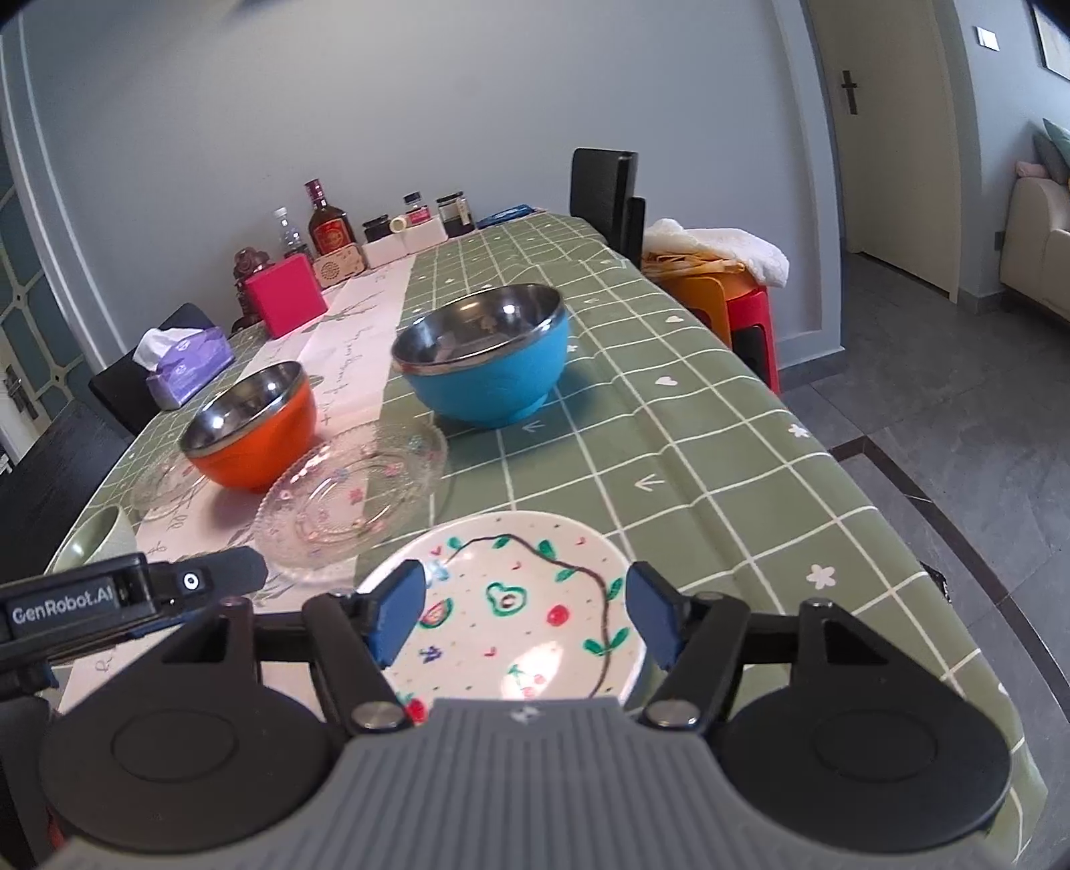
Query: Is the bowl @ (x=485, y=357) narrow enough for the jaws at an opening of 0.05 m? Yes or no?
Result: No.
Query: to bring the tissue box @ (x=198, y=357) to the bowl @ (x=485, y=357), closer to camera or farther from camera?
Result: Closer.
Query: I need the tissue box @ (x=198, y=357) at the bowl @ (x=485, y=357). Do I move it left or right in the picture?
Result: Right.
